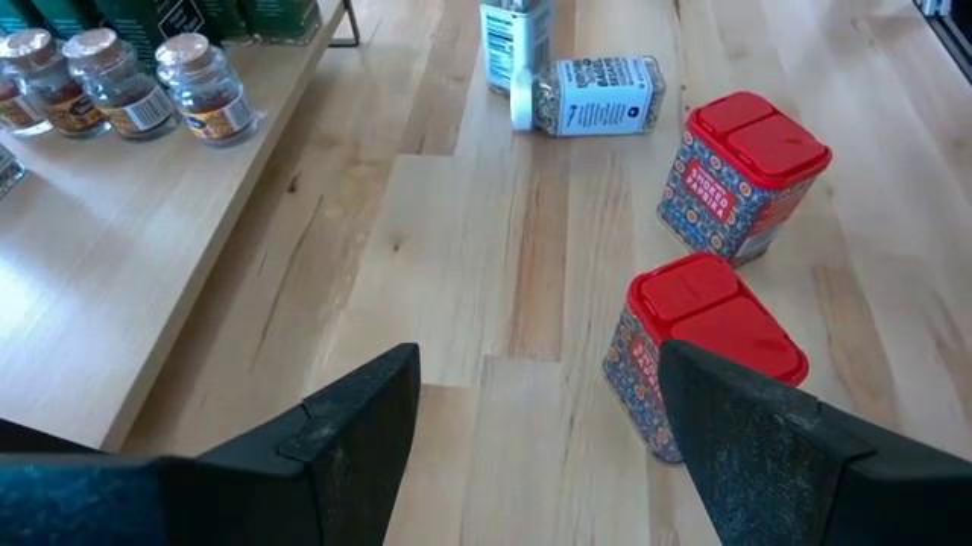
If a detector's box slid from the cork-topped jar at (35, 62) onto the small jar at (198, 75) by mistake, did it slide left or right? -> Right.
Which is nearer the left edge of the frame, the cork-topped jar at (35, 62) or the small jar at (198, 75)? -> The cork-topped jar.
